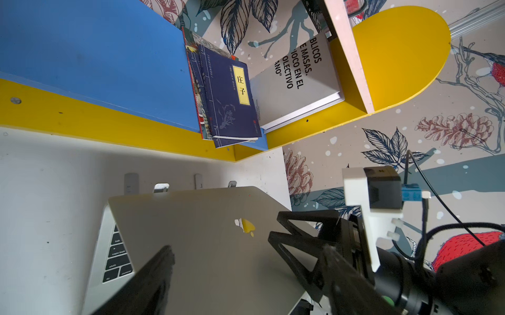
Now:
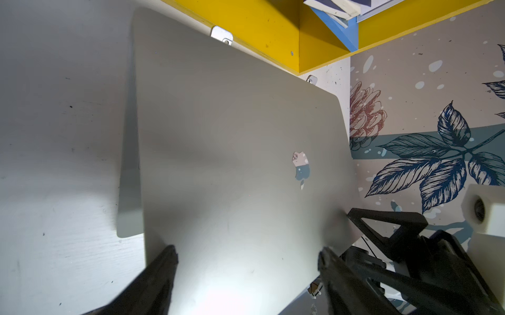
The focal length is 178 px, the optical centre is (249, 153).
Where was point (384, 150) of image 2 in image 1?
[317, 204]
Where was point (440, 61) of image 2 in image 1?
[335, 137]
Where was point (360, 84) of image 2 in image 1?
[291, 152]
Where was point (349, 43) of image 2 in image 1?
[261, 147]
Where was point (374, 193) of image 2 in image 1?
hidden
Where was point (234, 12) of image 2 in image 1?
[179, 137]
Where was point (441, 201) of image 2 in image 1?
hidden
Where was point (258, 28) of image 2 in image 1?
[198, 141]
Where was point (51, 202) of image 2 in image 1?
out of view
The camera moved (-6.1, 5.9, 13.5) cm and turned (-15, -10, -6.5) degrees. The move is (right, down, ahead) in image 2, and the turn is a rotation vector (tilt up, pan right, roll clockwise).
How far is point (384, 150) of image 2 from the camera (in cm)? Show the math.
Match in image 1: (317, 204)
Lens distortion: small
With the camera's turn undone = (317, 204) rotated by (15, 10, 6.5) degrees = (347, 168)
Shift in x = 347 − 384 = -37 px
Pixels from centre = 347 − 249 = 98 px
Depth = (focal length × move right − pixels from centre × move ahead) / shift = (178 × (-6.1) − 98 × 13.5) / (-37) = (-1085.8 − 1323) / (-37) = -2408.8 / (-37) = 65.1 cm
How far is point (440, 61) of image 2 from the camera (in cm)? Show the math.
Match in image 1: (335, 137)
Lens distortion: small, but non-square pixels can throw off triangulation
Depth ≈ 56.6 cm
